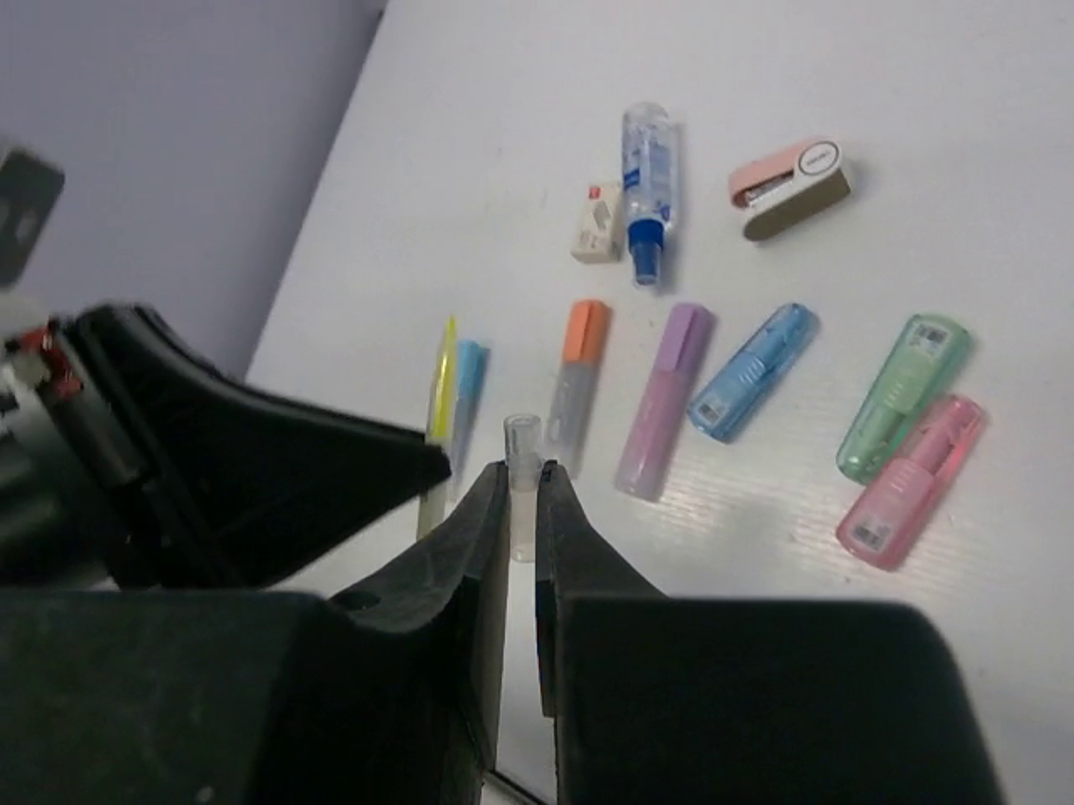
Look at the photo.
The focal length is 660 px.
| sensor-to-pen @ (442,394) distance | 0.247 m |
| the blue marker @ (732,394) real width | 0.026 m |
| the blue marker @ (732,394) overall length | 0.084 m |
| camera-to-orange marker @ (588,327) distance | 0.425 m |
